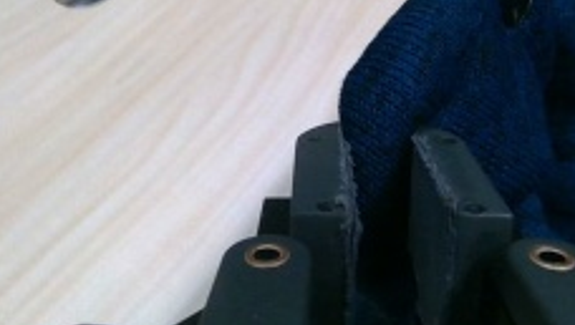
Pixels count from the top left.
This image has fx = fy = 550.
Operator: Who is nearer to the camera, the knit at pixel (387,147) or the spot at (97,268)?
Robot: knit at pixel (387,147)
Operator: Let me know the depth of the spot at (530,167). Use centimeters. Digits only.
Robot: 11.3
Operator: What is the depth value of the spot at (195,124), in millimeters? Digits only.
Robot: 324
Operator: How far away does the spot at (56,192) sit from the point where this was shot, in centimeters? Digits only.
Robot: 30.4
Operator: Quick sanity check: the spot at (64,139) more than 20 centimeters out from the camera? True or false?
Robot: true
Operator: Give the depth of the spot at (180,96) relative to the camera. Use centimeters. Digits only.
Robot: 33.8
